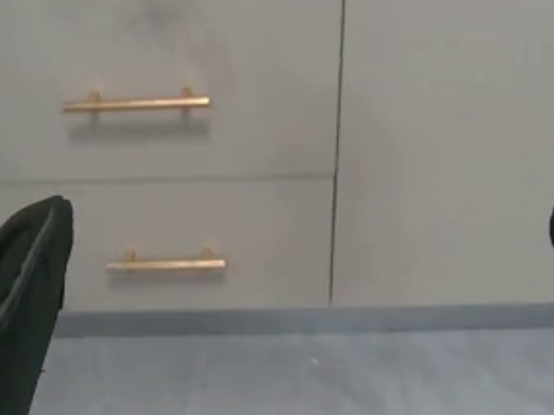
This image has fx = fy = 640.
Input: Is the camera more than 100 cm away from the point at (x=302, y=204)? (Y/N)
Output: N.
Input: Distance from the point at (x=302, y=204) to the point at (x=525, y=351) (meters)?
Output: approx 0.394 m
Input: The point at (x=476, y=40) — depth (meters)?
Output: About 0.664 m from the camera.
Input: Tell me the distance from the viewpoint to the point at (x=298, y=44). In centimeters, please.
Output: I'd estimate 65.2 cm.
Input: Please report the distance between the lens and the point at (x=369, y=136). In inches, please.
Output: Around 29.0 in.
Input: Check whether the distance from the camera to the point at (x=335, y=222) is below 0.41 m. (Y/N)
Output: N.
